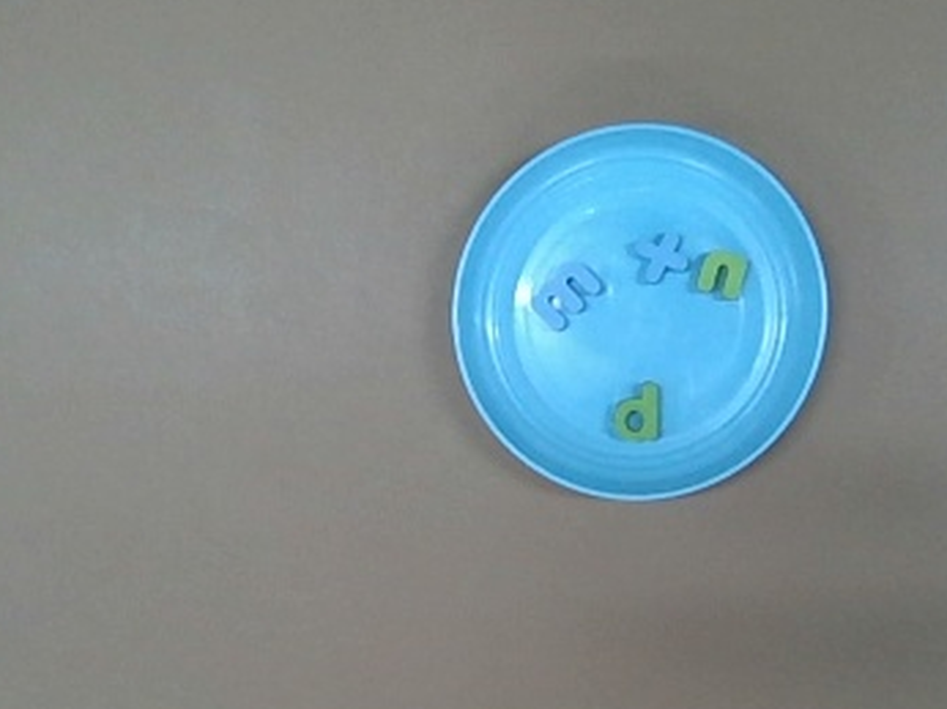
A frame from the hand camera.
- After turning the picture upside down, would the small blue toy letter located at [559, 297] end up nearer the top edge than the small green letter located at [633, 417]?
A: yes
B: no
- B
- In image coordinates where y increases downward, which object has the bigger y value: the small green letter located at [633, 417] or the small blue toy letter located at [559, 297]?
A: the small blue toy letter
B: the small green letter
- B
